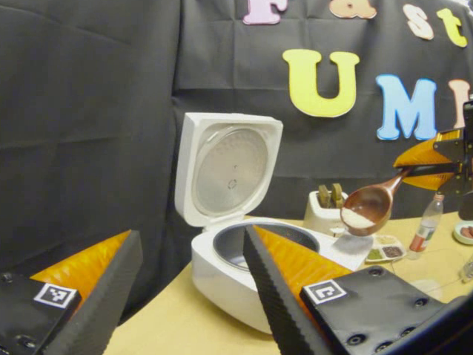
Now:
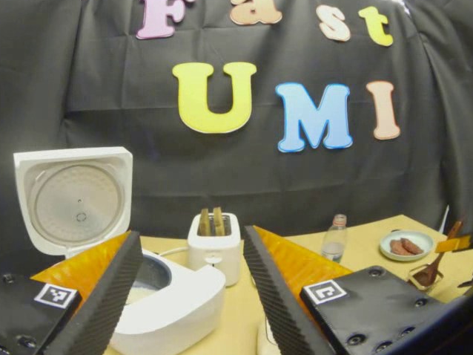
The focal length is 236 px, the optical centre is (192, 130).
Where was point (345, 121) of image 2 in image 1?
[432, 114]
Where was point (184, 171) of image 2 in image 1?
[293, 152]
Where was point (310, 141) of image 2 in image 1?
[403, 131]
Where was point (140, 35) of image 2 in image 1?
[247, 20]
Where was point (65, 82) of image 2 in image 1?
[173, 61]
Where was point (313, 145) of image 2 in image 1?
[406, 135]
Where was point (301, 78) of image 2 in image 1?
[396, 71]
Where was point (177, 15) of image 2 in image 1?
[281, 5]
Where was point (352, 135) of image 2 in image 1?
[437, 128]
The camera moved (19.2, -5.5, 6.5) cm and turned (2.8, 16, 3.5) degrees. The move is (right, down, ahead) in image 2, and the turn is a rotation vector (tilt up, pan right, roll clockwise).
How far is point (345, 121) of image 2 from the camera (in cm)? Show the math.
In image 1: (432, 114)
Lens distortion: too large to triangulate
Depth ≈ 86.2 cm
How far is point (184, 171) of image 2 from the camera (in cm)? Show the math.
In image 1: (293, 152)
Lens distortion: too large to triangulate
Depth ≈ 94.5 cm
